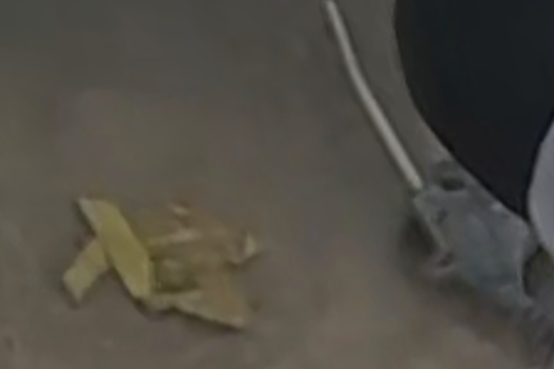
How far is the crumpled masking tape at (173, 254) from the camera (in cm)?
67.1
